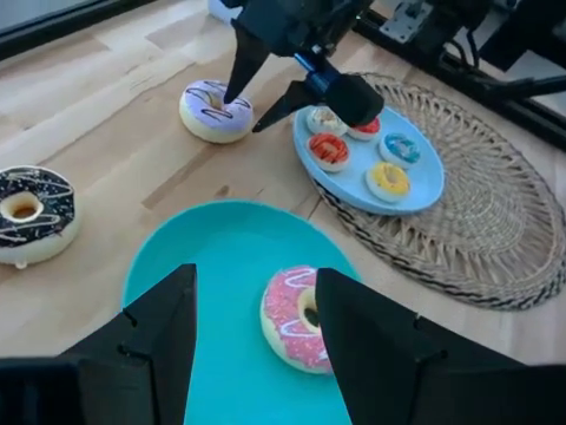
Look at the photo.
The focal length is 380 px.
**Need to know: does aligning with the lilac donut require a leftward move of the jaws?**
yes

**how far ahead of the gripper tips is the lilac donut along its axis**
30.6cm

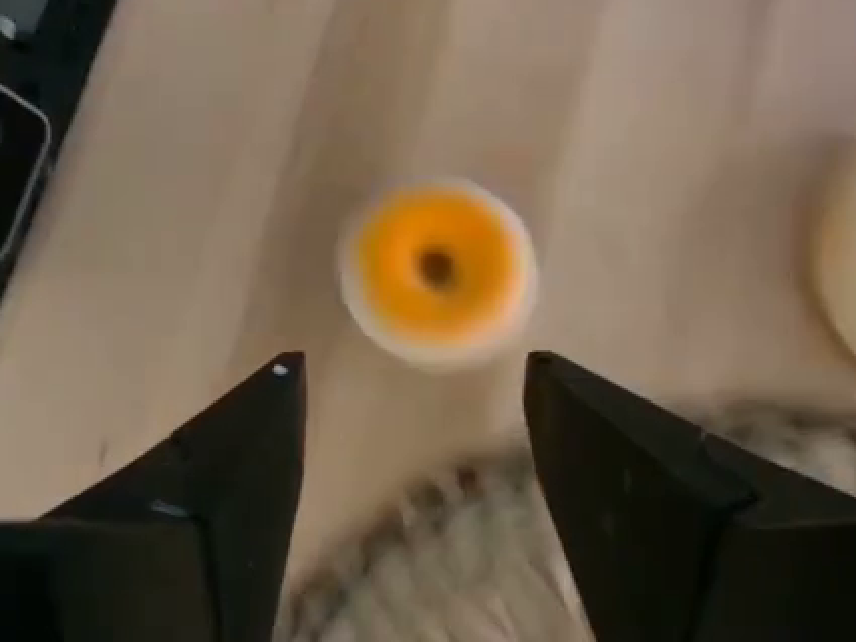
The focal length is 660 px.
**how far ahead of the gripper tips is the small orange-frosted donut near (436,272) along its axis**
5.3cm

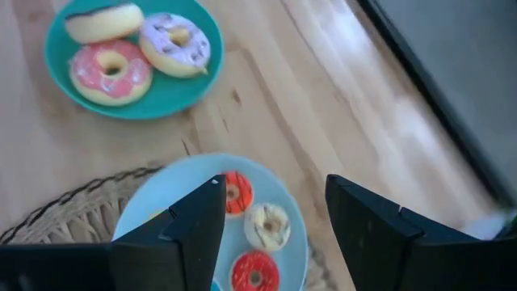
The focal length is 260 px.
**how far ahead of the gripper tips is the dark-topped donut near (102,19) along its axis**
21.1cm

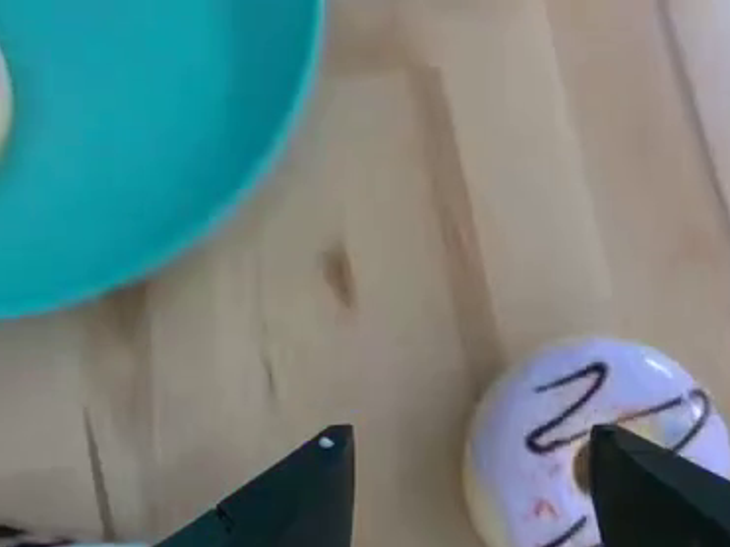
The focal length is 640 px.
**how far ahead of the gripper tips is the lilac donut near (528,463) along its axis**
6.4cm

